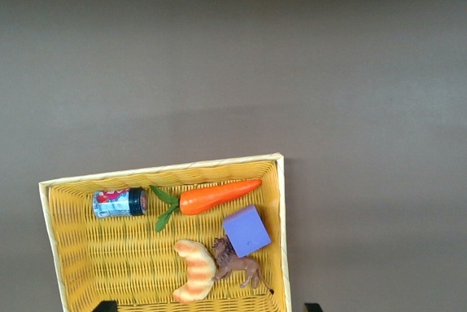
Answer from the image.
Lit by the same flash from equal distance, which of the yellow basket at [112, 258] or the purple block at [246, 230] would block more of the light? Answer in JSON.
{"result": "the yellow basket"}
If a camera's view just spans the yellow basket at [112, 258], would the purple block at [246, 230] at that same distance fit inside it too? Answer in JSON.
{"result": "yes"}
If I poke the yellow basket at [112, 258] on its right side, will it slide toward the centre of the photo? Answer in JSON.
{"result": "no"}
If the photo were flipped vertically, which side would the yellow basket at [112, 258] be on, right or left? Answer in JSON.
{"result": "left"}
